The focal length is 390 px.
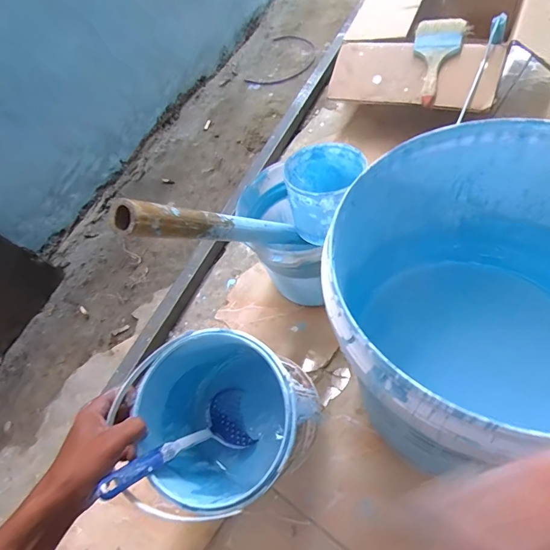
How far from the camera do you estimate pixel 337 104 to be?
41.34 inches

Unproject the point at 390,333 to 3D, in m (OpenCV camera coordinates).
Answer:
(0.172, 0.088, 0.584)

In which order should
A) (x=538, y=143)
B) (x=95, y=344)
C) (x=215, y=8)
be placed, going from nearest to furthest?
(x=538, y=143), (x=95, y=344), (x=215, y=8)

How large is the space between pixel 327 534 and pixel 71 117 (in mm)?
922

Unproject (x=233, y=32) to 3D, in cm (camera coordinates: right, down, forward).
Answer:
(-15.1, -88.9, 143.7)

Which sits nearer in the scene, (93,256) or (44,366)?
(44,366)

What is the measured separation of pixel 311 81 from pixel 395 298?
2.407ft

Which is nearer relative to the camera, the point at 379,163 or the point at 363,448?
the point at 379,163

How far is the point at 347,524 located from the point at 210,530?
0.196 m

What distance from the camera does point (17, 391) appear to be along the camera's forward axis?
2.678ft

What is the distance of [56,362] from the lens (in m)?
0.843

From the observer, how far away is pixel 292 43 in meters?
1.287

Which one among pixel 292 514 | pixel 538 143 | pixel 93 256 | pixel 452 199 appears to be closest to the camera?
pixel 538 143

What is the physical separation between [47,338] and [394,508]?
0.770 m

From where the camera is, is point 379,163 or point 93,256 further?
point 93,256

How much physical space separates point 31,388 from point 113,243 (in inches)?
14.58

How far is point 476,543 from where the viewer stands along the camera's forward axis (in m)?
0.496

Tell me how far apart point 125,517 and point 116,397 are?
11.66 inches

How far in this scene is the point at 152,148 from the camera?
112.4cm

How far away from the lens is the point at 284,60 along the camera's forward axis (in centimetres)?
124.7

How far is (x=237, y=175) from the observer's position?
1.003 metres

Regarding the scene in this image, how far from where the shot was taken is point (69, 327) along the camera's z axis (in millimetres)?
865

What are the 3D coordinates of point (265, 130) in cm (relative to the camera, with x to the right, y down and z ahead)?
(-2.7, -39.0, 106.0)
